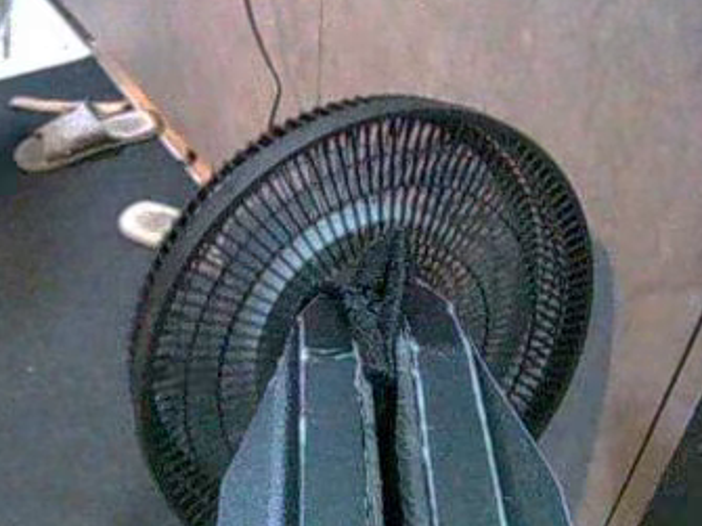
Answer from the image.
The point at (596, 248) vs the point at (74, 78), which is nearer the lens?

The point at (596, 248).

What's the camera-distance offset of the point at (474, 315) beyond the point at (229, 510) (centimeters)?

~52.2 cm.

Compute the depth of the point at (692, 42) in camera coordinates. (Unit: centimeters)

~52.5 cm.

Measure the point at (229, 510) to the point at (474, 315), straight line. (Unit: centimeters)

~53.0 cm.

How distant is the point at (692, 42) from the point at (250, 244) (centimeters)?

~28.9 cm.

